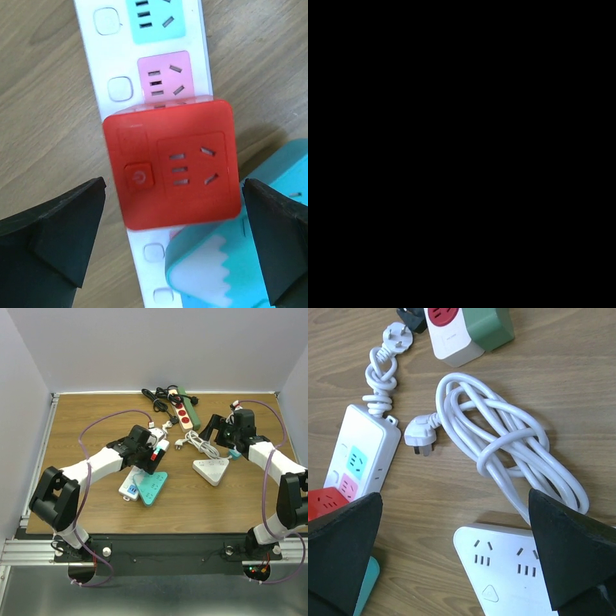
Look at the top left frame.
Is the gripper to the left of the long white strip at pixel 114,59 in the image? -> no
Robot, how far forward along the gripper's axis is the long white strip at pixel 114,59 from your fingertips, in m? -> 0.069 meters.
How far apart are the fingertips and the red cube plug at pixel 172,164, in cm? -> 3.4 centimeters.
